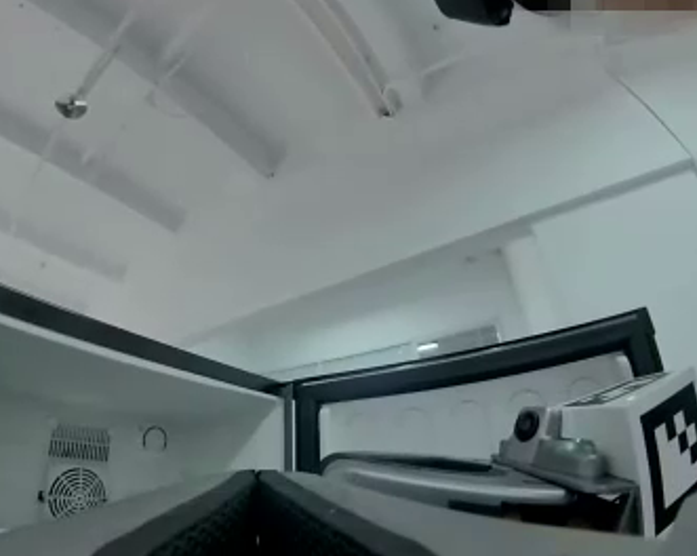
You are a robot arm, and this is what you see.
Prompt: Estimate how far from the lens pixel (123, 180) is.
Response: Depth: 3.309 m.

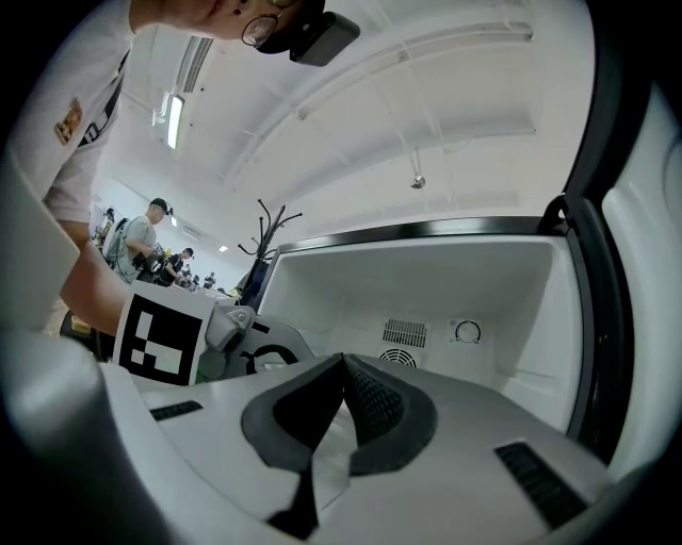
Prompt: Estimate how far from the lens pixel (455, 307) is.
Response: Depth: 0.254 m.

